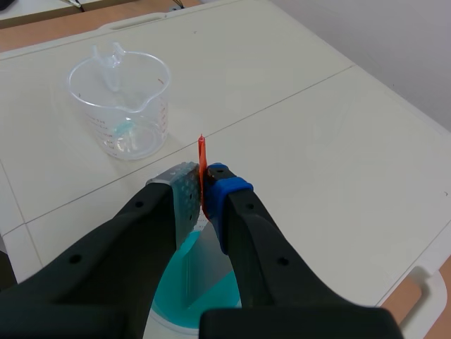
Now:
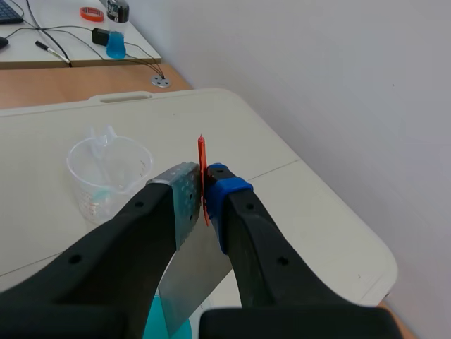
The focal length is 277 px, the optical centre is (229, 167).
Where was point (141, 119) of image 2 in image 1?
[158, 42]
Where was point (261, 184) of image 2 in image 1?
[308, 98]
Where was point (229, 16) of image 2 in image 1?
out of view
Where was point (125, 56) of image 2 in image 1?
out of view
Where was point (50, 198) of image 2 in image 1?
[69, 138]
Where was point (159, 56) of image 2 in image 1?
out of view
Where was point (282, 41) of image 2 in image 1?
out of view
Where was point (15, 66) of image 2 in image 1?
[28, 20]
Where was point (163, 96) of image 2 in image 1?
[180, 13]
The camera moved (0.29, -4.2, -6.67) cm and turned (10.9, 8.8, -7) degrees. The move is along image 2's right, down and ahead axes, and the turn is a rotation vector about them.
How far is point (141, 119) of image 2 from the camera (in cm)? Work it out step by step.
Same point in image 1: (158, 42)
Lens distortion: small
Corrected for the turn = (158, 42) rotated by (-10.9, -8.8, 7) degrees = (130, 87)
Shift in y = 87 - 119 = -32 px
Pixels from centre = 87 - 167 = -80 px
Depth = (focal length * move down - pixels from centre * move ahead) / shift = (277 * (-4.2) - (-80) * (-6.67)) / (-32) = (-1163.4 - 533.6) / (-32) = -1697 / (-32) = 53.0 cm
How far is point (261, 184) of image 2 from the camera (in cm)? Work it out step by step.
Same point in image 1: (308, 98)
Lens distortion: small
Corrected for the turn = (308, 98) rotated by (-10.9, -8.8, 7) degrees = (266, 160)
Shift in y = 160 - 184 = -24 px
Pixels from centre = 160 - 167 = -7 px
Depth = (focal length * move down - pixels from centre * move ahead) / shift = (277 * (-4.2) - (-7) * (-6.67)) / (-24) = (-1163.4 - 46.69) / (-24) = -1210.09 / (-24) = 50.4 cm
